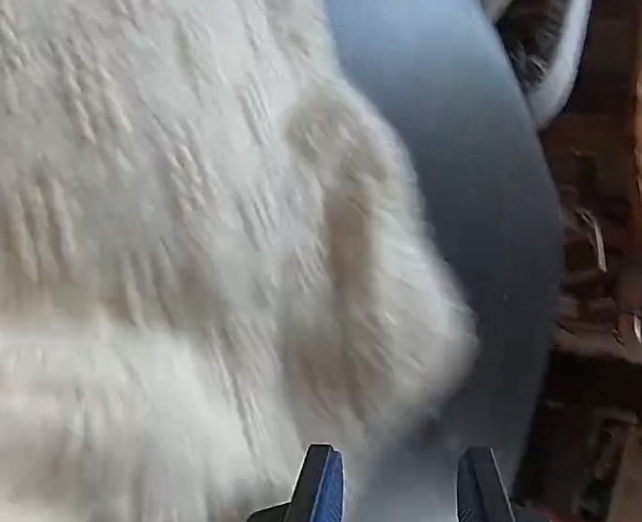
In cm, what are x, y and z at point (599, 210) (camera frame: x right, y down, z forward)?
(67.8, -13.2, 131.2)

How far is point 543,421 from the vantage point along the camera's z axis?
2.651 m

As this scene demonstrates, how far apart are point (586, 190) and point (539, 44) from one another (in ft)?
2.203

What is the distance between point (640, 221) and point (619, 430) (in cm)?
177.6

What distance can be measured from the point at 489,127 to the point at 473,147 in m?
0.036

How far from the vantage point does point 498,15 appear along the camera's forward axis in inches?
29.36

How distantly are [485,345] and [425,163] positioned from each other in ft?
0.630

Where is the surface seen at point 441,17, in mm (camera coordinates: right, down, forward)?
(78, -169, 372)

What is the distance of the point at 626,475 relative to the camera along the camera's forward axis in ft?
8.065

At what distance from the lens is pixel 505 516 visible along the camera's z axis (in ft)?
0.296

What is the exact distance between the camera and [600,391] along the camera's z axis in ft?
8.601

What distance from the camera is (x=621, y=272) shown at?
161.4 cm

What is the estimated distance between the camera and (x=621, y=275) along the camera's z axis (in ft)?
5.307

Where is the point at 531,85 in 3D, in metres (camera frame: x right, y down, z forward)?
(0.247, -0.215, 0.650)

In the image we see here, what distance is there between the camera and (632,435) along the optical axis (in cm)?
251.4

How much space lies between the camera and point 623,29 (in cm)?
121.7
